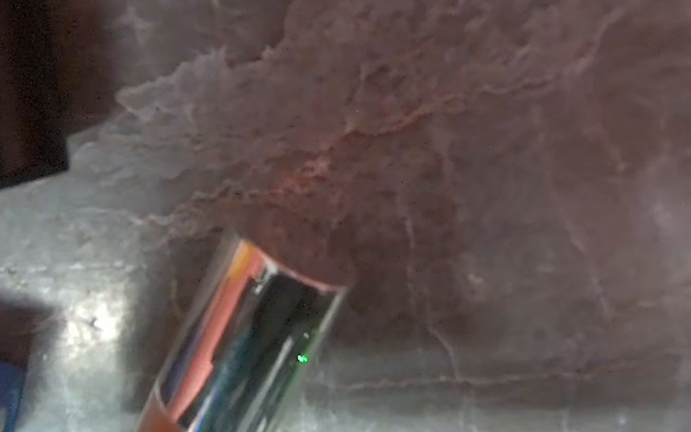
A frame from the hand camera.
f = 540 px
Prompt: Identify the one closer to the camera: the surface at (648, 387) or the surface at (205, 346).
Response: surface at (205, 346)

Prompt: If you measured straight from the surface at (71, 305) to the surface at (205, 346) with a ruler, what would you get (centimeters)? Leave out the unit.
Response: 3.5

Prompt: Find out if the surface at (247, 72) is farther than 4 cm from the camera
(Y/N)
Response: Y

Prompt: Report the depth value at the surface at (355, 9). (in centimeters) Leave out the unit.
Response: 8.8

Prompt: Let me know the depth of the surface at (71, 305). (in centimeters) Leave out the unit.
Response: 10.1

